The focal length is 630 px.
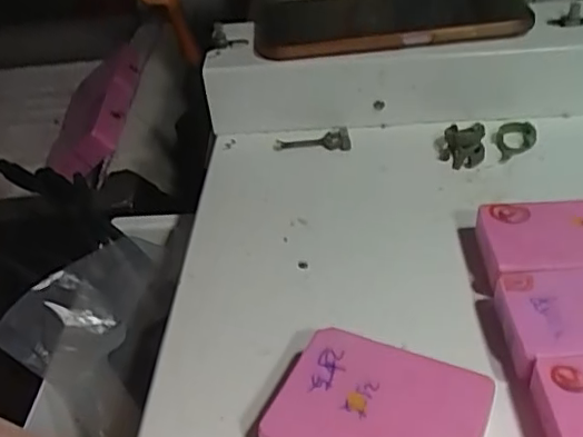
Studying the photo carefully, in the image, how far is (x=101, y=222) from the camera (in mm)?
400

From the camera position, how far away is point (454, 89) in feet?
1.223

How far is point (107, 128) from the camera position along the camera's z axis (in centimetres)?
54.3

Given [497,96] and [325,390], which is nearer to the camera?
[325,390]

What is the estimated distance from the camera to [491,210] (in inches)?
11.34

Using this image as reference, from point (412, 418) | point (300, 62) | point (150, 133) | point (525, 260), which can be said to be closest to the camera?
point (412, 418)

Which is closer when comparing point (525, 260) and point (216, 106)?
point (525, 260)

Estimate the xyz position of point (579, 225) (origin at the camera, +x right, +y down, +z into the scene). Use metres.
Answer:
(0.130, 0.003, 0.279)

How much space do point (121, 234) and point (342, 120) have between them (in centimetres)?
15.4

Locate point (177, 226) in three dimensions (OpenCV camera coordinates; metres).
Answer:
(-0.072, 0.005, 0.402)

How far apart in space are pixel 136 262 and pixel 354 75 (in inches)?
6.84

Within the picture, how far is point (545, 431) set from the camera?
8.28 inches

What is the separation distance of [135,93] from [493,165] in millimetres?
387

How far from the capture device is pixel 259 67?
375 mm

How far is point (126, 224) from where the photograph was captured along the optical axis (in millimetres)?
408

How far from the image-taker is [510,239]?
27.5 cm

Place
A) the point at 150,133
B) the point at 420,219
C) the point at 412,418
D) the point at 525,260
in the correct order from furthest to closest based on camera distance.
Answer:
the point at 150,133
the point at 420,219
the point at 525,260
the point at 412,418

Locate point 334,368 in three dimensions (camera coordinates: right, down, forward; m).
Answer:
(0.016, 0.055, 0.230)

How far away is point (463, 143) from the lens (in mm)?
354

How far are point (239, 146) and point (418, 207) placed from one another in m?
0.121

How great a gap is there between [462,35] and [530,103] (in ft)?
0.192

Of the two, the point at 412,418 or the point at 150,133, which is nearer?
the point at 412,418

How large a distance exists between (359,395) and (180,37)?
64.0 centimetres
